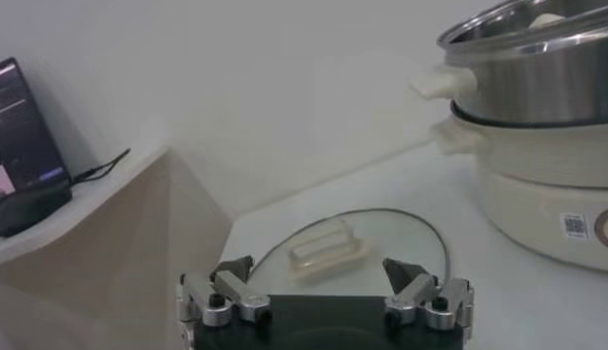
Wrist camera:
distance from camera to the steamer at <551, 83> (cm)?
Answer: about 24.1 cm
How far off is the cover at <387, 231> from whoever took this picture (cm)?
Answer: about 47.5 cm
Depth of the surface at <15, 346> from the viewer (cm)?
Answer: about 87.4 cm
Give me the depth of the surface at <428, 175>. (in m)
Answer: about 0.563 m
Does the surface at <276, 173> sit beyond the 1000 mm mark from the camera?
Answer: no
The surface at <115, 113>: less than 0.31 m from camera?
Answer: no
